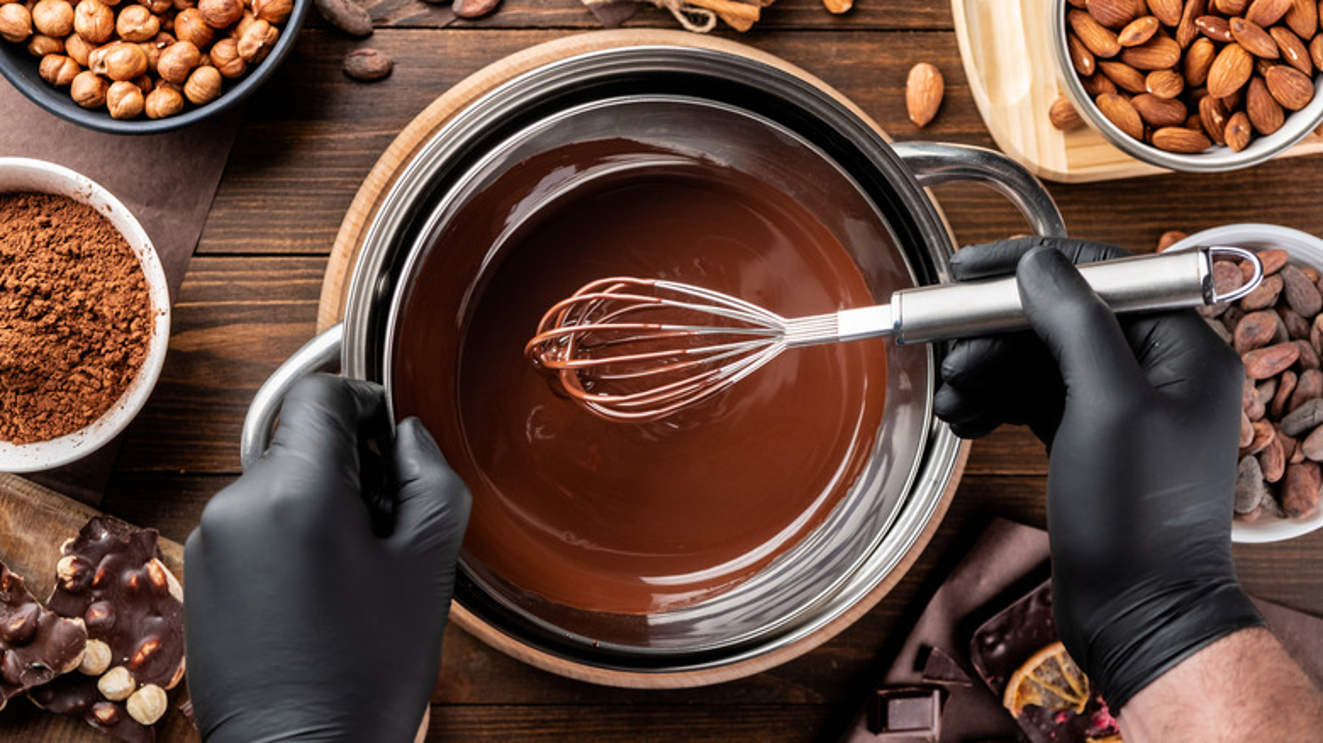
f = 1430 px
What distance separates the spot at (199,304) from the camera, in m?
Roughly 0.602 m
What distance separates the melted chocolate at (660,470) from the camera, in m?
Roughly 0.560 m
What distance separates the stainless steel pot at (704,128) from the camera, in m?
Roughly 0.549 m
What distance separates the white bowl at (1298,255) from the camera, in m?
Roughly 0.602 m
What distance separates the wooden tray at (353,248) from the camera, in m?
Roughly 0.584 m
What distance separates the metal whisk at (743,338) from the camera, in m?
Roughly 0.556 m
